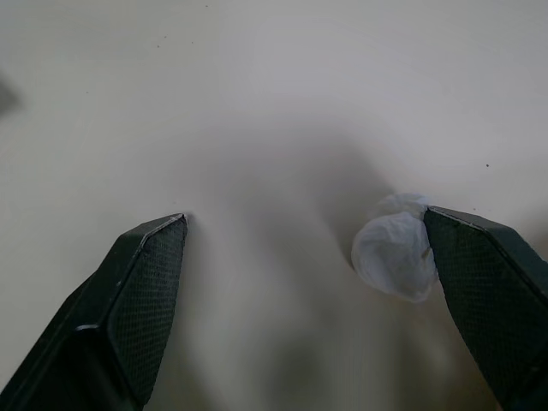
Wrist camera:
To grasp the small translucent white wad, the gripper must open about 2.3 centimetres.
The small translucent white wad appears at a camera distance of 10.0 centimetres.
